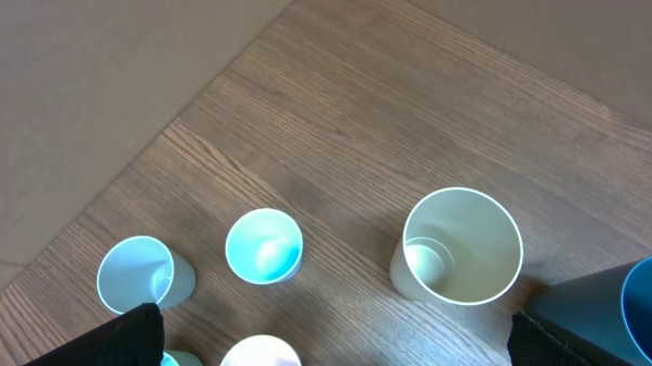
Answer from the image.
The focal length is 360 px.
Q1. how far to the inner blue cup @ (264, 239) from the fingertips
(in centimetres) Digits only.
A1. 33.4

Q2. How far is the fingertip position from the outer blue cup @ (619, 306) in centimetres? Digits only.
A2. 26.8

